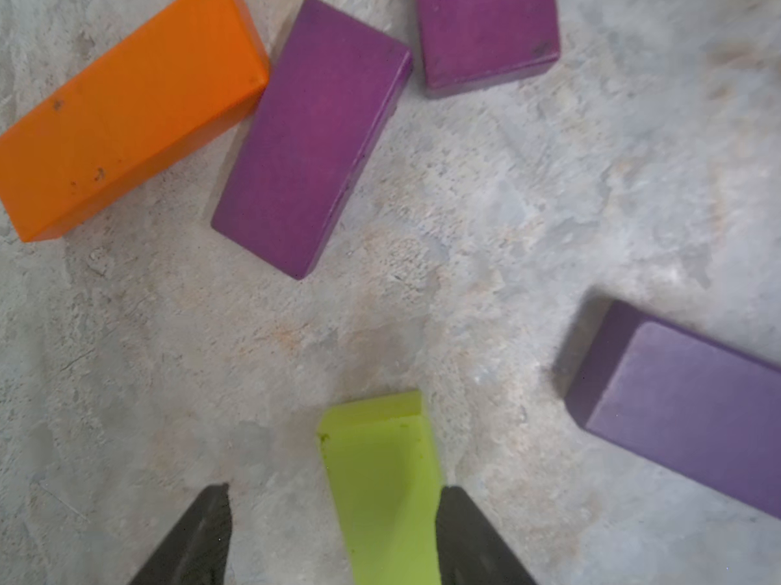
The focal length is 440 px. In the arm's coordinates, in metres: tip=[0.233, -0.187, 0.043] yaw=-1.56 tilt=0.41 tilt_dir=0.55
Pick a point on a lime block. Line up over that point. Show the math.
Lime block: pixel (377, 452)
Where the gripper would land: (351, 454)
Offset right in the image ~ 0.007 m
Offset up in the image ~ 0.001 m
Image right, in the arm's axes = (cos(yaw), sin(yaw)) = (cos(-1.56), sin(-1.56)) = (0.011, -1.000)
Image up, in the arm's axes = (-sin(yaw), cos(yaw)) = (1.000, 0.011)
Move = offset right * image right + offset up * image up = 0.007 * (0.011, -1.000) + 0.001 * (1.000, 0.011) = (0.001, -0.007) m
Target = tip + move = (0.233, -0.187) + (0.001, -0.007) = (0.234, -0.194) m
Distance to move = sqrt(0.001**2 + (-0.007)**2) = 0.007 m
Lined up to begin with (within 0.02 m)? 0.007 < 0.02, so yes
